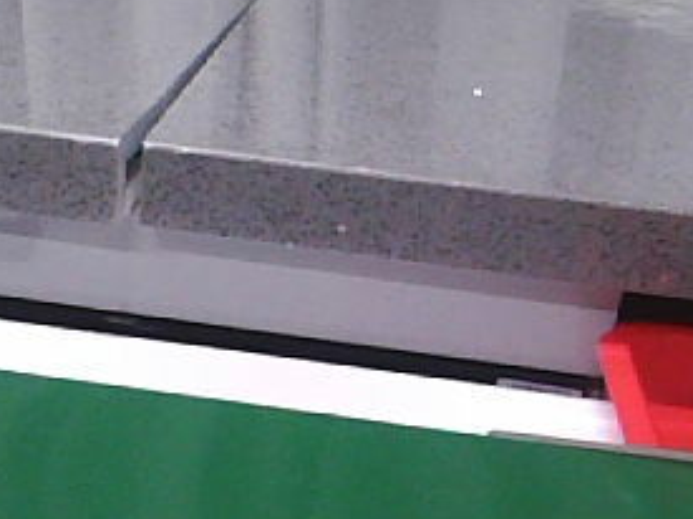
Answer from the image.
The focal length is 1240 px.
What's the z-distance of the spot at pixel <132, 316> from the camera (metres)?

0.581

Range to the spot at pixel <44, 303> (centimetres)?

58.1

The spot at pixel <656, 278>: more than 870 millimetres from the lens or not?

no

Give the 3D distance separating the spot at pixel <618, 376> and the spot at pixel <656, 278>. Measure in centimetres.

4.6

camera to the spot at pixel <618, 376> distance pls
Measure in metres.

0.526

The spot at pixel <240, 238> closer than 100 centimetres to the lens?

yes

